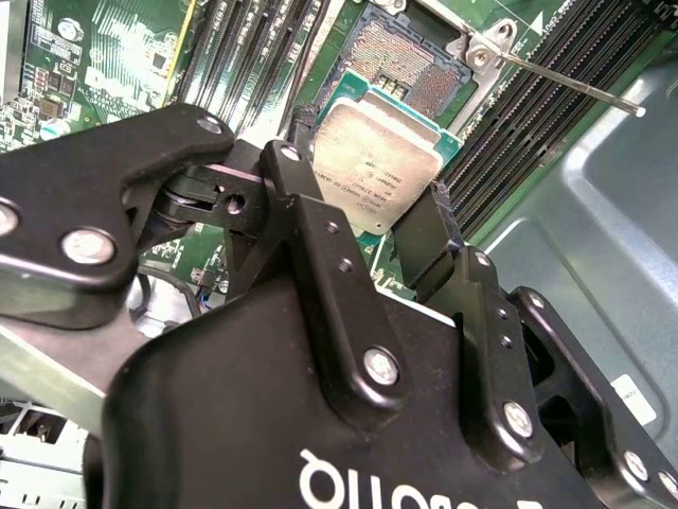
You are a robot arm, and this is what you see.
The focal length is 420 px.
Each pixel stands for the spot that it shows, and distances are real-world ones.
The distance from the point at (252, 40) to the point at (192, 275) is 5 inches.
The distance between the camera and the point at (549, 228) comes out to 8 inches.
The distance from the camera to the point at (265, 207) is 4 inches.
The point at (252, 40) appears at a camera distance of 6 inches.
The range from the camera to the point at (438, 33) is 6 inches.
